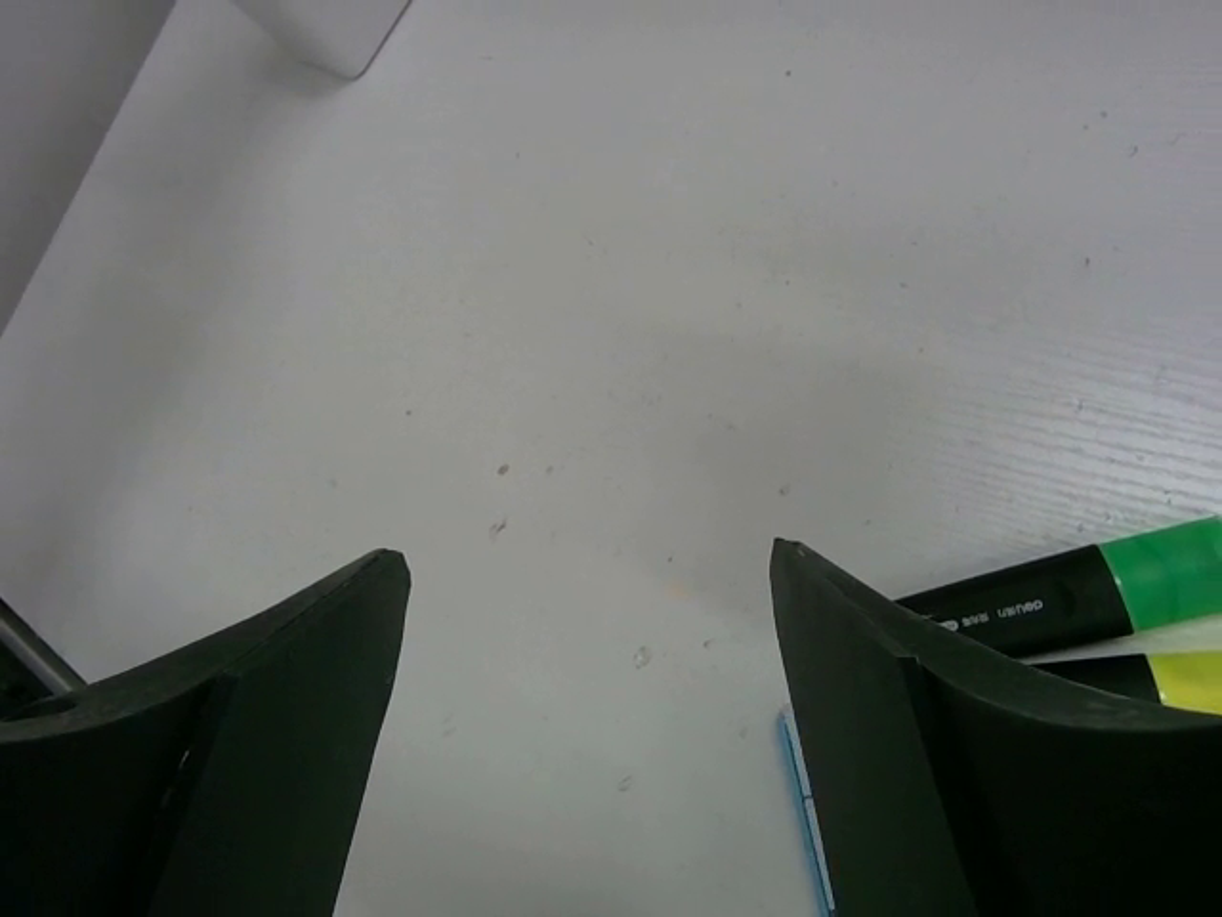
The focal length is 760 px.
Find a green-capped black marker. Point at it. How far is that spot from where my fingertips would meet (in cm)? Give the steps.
Where the fingertips would meet: at (588, 562), depth: about 14.9 cm
Green-capped black marker: at (1152, 581), depth: about 21.2 cm
Forward = object depth - fingertip depth = 21.2 - 14.9 = 6.3 cm
Right of the fingertips: about 15.8 cm
Down from the fingertips: about 1.4 cm
Straight-line distance = sqrt(forward^2 + right^2 + down^2) = sqrt(6.3^2 + 15.8^2 + 1.4^2) = 17.1 cm
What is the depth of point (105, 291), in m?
0.551
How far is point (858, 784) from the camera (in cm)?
9.9
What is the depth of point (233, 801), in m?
0.083
